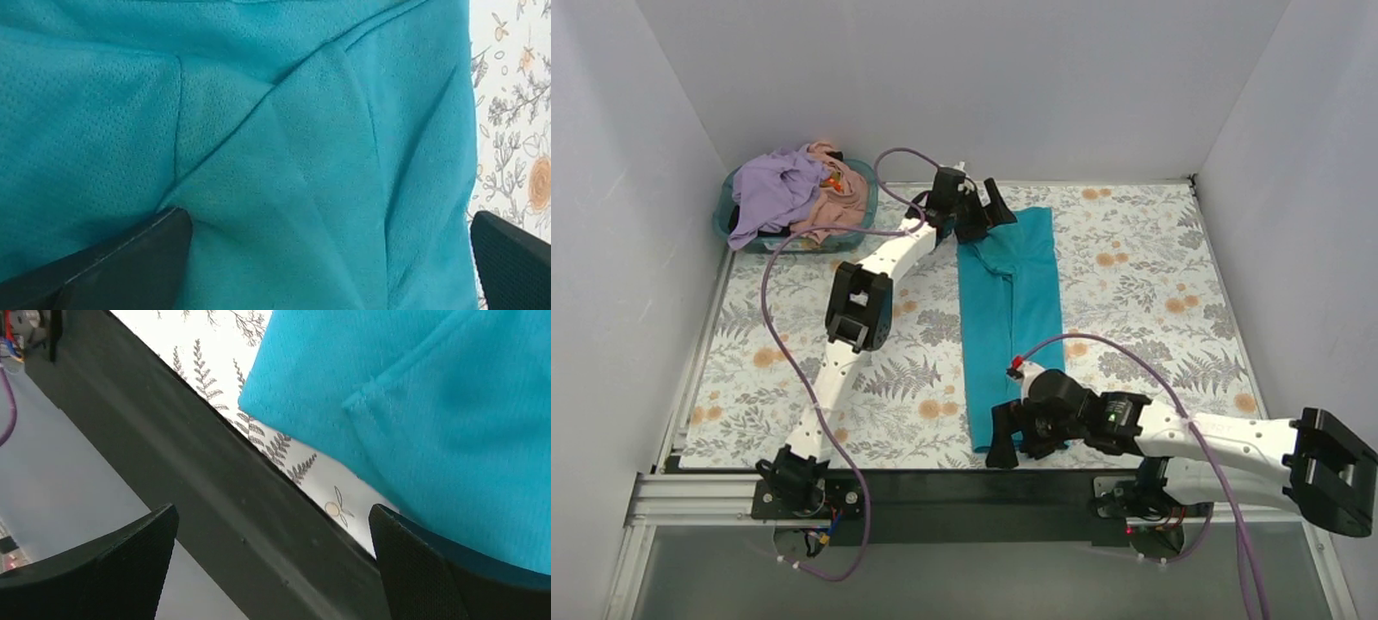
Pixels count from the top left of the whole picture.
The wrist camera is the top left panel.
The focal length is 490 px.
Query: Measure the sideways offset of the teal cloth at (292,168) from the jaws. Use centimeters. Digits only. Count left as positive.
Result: +1.2
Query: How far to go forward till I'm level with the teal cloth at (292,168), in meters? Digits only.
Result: 0.026
